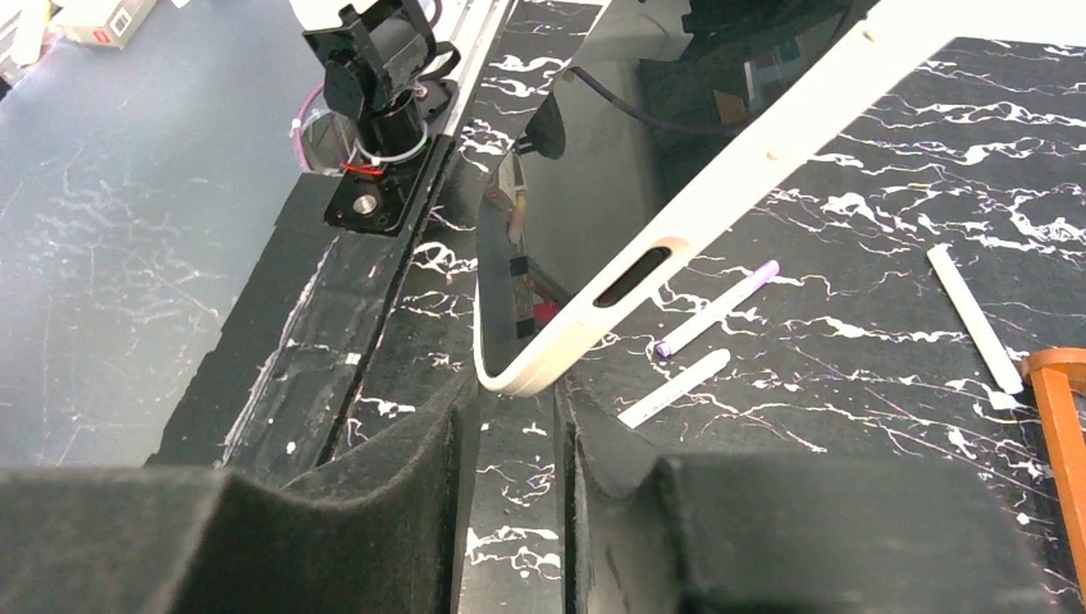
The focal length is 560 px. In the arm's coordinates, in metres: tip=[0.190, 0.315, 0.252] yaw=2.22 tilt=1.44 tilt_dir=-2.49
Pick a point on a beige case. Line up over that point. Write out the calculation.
Beige case: pixel (907, 28)
Going straight down, the gripper lands at: (514, 378)
Error right in the image: about 0.055 m
Error up in the image: about 0.001 m
Image right, in the arm's axes = (cos(yaw), sin(yaw)) = (cos(2.22), sin(2.22)) = (-0.605, 0.797)
Image up, in the arm's axes = (-sin(yaw), cos(yaw)) = (-0.797, -0.605)
Move = error right * image right + error up * image up = 0.055 * (-0.605, 0.797) + 0.001 * (-0.797, -0.605) = (-0.034, 0.043) m
Goal = tip + move = (0.190, 0.315) + (-0.034, 0.043) = (0.156, 0.358) m
Distance to move = sqrt((-0.034)^2 + 0.043^2) = 0.055 m
Already lined up (within 0.02 m)? 0.055 >= 0.02, so no
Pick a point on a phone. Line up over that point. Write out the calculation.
Phone: pixel (624, 186)
Going straight down, the gripper lands at: (514, 378)
Error right in the image: about 0.024 m
Error up in the image: about 0.010 m
Image right, in the arm's axes = (cos(yaw), sin(yaw)) = (cos(2.22), sin(2.22)) = (-0.605, 0.797)
Image up, in the arm's axes = (-sin(yaw), cos(yaw)) = (-0.797, -0.605)
Move = error right * image right + error up * image up = 0.024 * (-0.605, 0.797) + 0.010 * (-0.797, -0.605) = (-0.022, 0.013) m
Goal = tip + move = (0.190, 0.315) + (-0.022, 0.013) = (0.168, 0.328) m
Distance to move = sqrt((-0.022)^2 + 0.013^2) = 0.026 m
Already lined up (within 0.02 m)? 0.026 >= 0.02, so no
